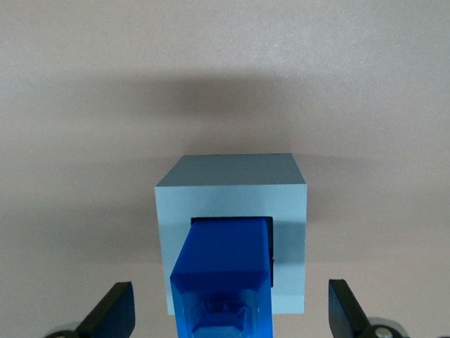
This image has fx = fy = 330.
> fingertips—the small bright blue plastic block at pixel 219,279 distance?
0.010 meters
